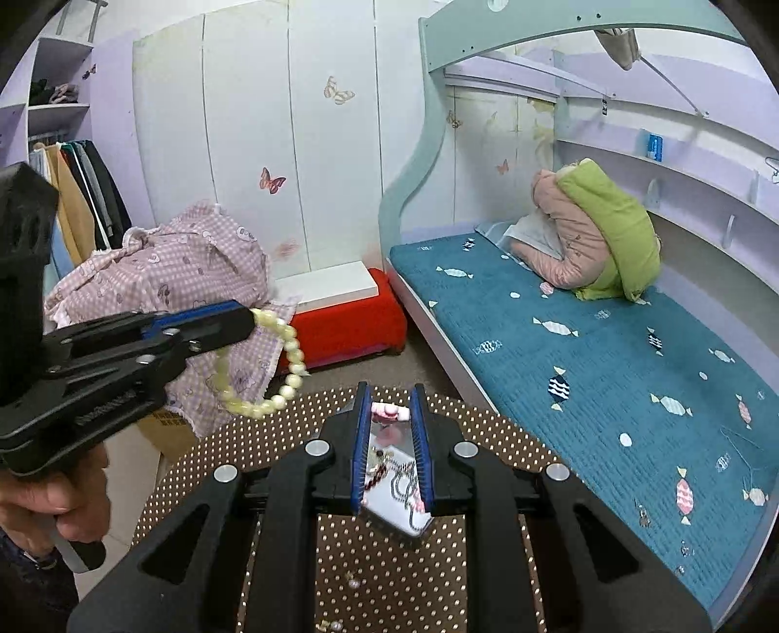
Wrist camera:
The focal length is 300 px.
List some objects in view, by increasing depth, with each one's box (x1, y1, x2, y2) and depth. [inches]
green blanket: [557, 159, 660, 301]; 34.5 in
pink checkered blanket: [44, 203, 297, 437]; 34.6 in
pink pillow: [511, 170, 610, 289]; 38.1 in
red storage ottoman: [277, 268, 407, 373]; 52.4 in
white flat box: [276, 261, 379, 313]; 53.1 in

